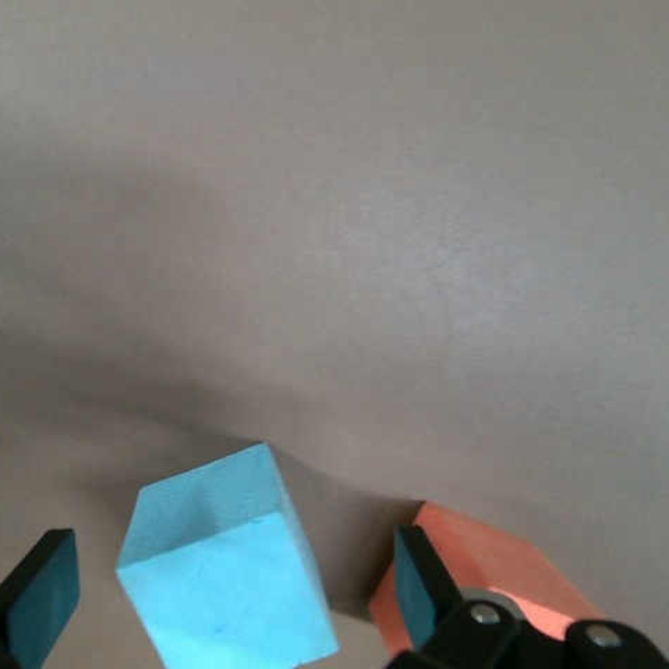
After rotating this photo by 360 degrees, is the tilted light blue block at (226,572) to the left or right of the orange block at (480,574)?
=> left
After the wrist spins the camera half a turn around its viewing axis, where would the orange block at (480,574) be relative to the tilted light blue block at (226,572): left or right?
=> left
